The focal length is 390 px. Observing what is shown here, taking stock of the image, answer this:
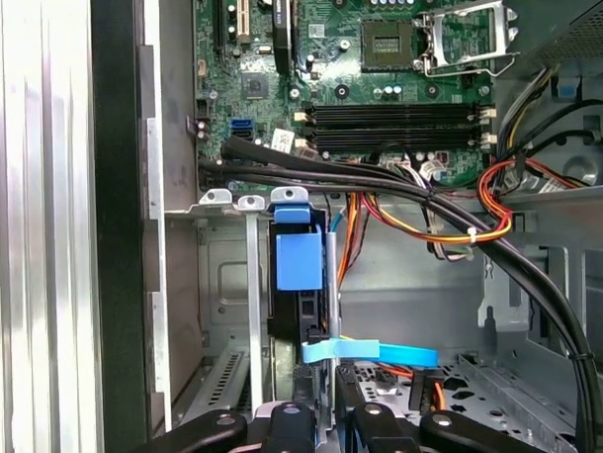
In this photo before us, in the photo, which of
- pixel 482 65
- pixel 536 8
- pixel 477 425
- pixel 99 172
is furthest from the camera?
pixel 482 65

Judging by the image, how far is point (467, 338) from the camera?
341 mm

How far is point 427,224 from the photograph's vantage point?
276 millimetres

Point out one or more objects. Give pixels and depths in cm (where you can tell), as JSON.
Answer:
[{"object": "disk", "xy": [314, 313], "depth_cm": 18.7}, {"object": "light blue data cable", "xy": [370, 352]}, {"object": "motherboard", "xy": [381, 65], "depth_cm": 32.0}]

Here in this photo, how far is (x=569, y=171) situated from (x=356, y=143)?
0.617ft

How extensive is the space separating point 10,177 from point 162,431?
0.28 meters

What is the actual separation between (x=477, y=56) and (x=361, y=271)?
7.77 inches

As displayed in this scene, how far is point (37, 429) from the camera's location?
1.106ft

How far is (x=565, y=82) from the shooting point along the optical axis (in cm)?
33.2

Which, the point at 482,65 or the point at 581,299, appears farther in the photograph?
the point at 482,65

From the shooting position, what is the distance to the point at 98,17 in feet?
0.54

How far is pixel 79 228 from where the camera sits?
1.106ft

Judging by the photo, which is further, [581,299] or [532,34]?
[532,34]

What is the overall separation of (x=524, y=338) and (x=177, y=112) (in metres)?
0.30

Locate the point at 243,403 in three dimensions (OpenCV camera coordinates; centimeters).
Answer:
(-3.5, 10.7, 23.6)

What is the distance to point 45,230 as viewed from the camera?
1.107 ft

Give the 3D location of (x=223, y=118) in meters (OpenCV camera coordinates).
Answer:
(-0.063, -0.089, 0.320)

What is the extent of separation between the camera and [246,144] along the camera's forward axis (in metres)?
0.26
